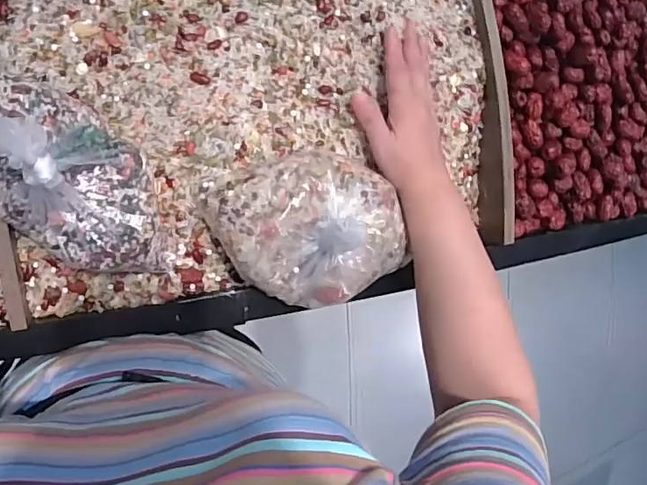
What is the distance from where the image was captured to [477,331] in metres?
0.424

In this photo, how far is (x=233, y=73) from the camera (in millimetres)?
422

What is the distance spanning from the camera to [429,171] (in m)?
0.468

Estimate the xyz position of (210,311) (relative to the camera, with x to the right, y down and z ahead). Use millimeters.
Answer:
(-100, 61, 469)

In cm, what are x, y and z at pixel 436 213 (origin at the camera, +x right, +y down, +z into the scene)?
(9.9, -2.5, 45.8)

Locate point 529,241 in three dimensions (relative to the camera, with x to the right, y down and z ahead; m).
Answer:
(0.246, -0.003, 0.601)

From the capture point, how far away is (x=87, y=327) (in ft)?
1.427

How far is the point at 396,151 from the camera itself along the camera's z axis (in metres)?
0.469

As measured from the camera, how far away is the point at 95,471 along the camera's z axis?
8.75 inches

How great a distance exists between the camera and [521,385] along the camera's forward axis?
41.3cm

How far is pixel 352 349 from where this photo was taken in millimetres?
1488

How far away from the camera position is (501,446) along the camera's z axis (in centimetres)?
33.0
